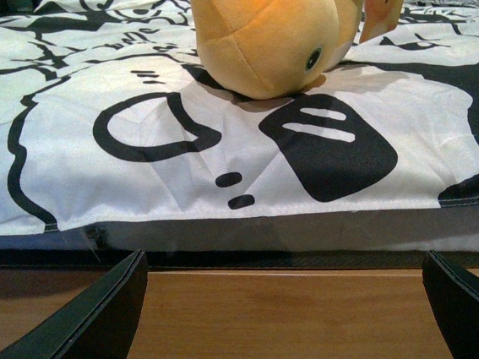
forward gap from the fingertips along the tool axis to the plush toy near <269, 35> (cm)	14.6
